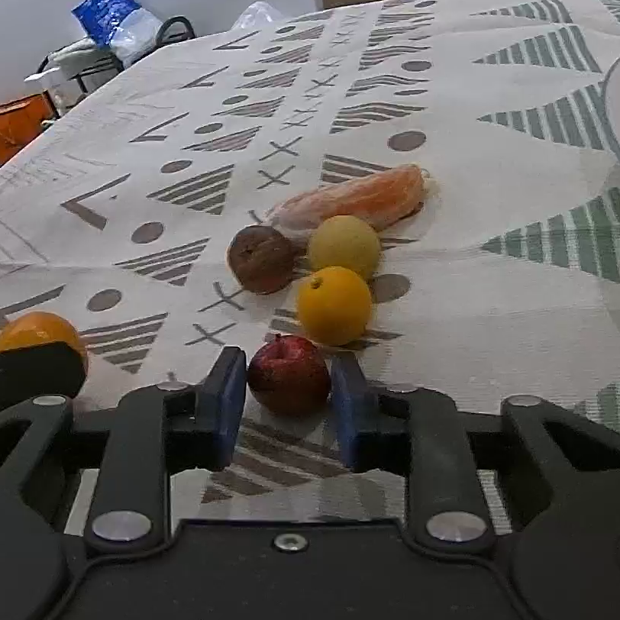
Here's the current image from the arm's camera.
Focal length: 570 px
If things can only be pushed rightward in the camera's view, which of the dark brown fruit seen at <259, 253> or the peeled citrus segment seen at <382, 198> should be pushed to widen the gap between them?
The peeled citrus segment.
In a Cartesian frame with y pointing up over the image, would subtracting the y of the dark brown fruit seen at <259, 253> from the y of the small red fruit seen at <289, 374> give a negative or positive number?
Negative.
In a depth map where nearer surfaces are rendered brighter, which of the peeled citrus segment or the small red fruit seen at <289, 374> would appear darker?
The peeled citrus segment.
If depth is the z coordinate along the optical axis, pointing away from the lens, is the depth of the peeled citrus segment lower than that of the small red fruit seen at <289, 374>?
No.
